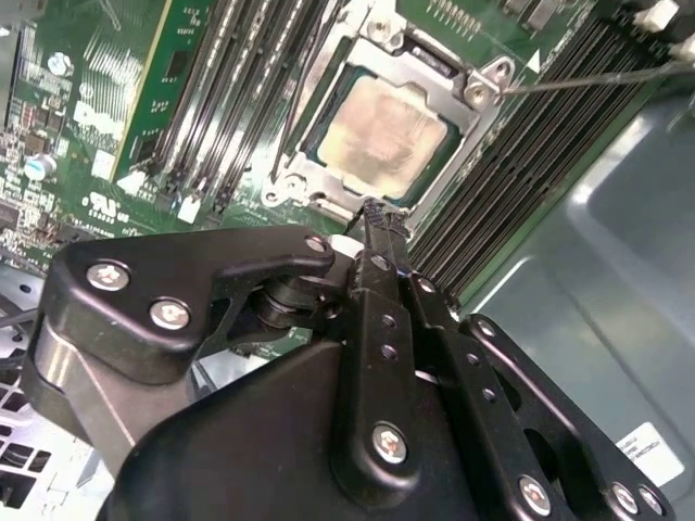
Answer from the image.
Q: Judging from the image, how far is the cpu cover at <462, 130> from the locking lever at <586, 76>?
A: The distance separating the cpu cover at <462, 130> and the locking lever at <586, 76> is roughly 5.3 centimetres.
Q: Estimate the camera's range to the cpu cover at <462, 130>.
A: Along the camera's viewing axis, the cpu cover at <462, 130> is 17.6 centimetres out.
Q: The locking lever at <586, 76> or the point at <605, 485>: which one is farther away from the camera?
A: Comparing the point at <605, 485> and the locking lever at <586, 76>, the more distant object is the locking lever at <586, 76>.
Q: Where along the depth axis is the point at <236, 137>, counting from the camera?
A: The camera is separated from the point at <236, 137> by 17.7 centimetres.
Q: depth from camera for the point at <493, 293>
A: The point at <493, 293> has a depth from the camera of 22.1 centimetres.
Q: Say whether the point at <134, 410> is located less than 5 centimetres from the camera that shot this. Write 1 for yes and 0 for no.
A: 0
